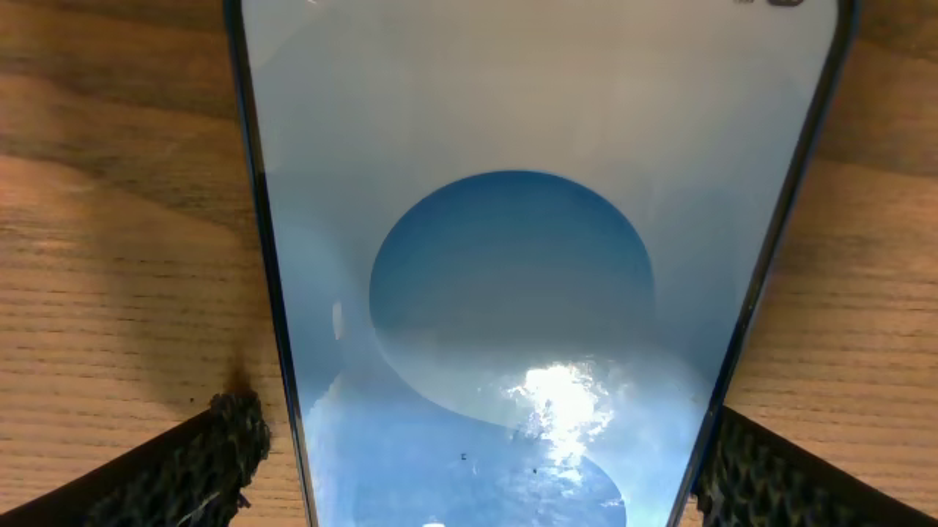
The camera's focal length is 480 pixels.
Lining the jaws up with the phone at [513, 220] requires a translation of 0.7 cm to the right and 4.8 cm up.
The distance between the lens and the phone at [513, 220] is 6.9 cm.
